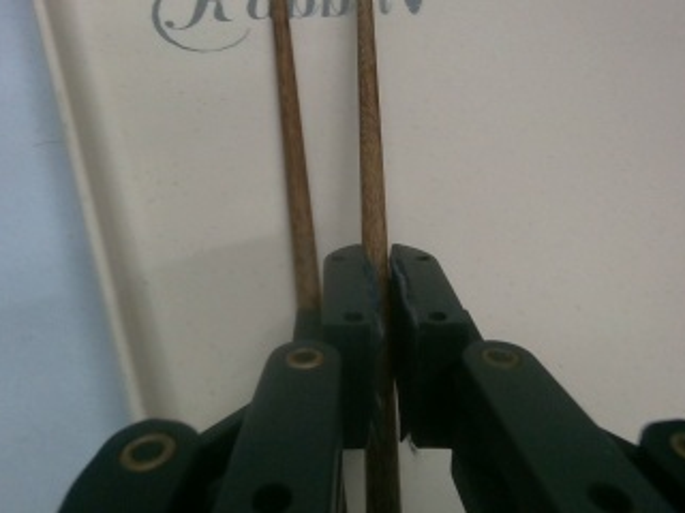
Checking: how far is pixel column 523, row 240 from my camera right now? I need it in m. 0.154 m
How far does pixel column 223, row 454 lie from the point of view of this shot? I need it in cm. 6.3 cm
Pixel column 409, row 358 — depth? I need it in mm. 82 mm
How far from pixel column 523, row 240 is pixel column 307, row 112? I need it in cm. 8.2 cm
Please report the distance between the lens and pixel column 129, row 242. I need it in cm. 11.4 cm
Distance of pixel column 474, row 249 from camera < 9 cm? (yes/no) no
